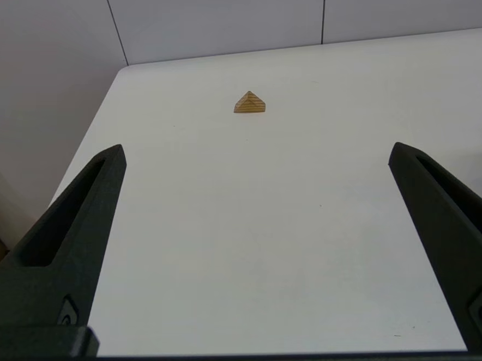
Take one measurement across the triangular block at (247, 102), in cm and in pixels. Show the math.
Real size ≈ 4.1 cm
Endpoints: (237, 102), (264, 102)
Apparent size = 264 - 237 = 27 px
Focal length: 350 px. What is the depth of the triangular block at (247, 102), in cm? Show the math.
Depth = focal length · real size / apparent size = 350 · 4.1 / 27 = 53.1 cm
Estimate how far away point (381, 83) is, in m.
0.568
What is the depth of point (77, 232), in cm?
8.1
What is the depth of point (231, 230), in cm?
37.4
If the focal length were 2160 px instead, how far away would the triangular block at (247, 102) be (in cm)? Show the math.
Depth = focal length · real size / apparent size = 2160 · 4.1 / 27 = 328.0 cm
